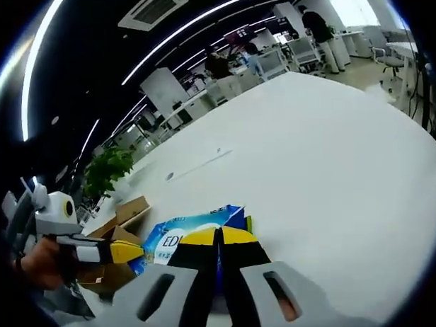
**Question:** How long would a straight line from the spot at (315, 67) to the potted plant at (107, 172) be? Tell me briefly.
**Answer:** Somewhere around 360.0cm.

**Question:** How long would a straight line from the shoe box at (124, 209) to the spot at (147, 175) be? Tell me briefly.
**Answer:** Somewhere around 43.4cm.

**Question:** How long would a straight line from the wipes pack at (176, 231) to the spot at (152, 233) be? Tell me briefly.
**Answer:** Somewhere around 5.6cm.

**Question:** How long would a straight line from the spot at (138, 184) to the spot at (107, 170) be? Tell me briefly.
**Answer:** Somewhere around 19.0cm.

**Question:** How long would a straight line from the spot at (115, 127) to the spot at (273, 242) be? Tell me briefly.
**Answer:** Somewhere around 680.4cm.

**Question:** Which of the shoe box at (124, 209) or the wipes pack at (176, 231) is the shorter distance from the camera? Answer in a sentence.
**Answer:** It's the wipes pack.

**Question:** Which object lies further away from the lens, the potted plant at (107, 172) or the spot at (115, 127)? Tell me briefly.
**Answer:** Probably the spot at (115, 127).

